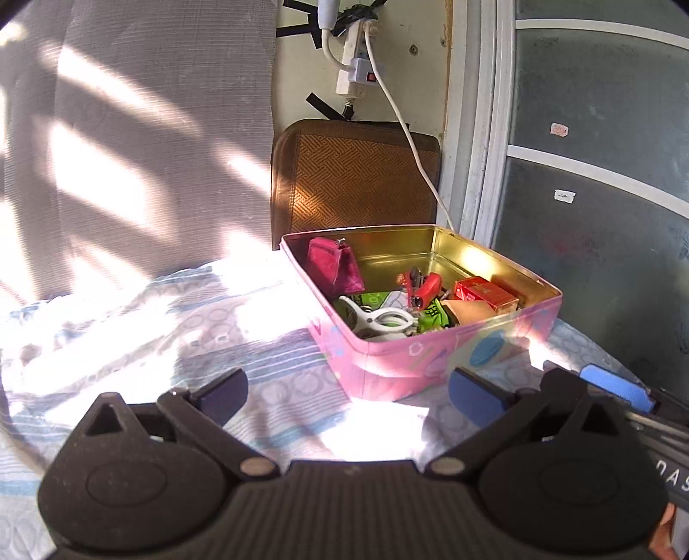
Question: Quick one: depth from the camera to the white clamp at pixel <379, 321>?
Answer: 34.6 cm or so.

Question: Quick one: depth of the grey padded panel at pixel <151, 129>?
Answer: 35.5 cm or so.

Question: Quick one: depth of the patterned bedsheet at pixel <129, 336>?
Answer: 33.6 cm or so.

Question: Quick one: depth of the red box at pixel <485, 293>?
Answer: 44.6 cm or so.

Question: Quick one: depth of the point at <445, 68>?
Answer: 55.3 cm or so.

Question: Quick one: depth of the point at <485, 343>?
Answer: 30.7 cm or so.

